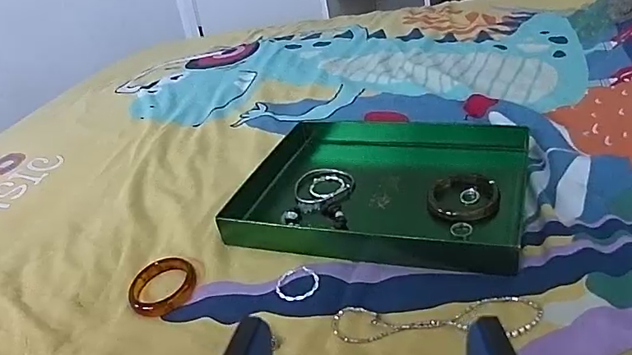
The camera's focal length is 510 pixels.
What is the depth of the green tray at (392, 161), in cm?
57.1
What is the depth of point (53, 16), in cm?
184.5
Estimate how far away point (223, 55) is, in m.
1.173
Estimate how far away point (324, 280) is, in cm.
44.7
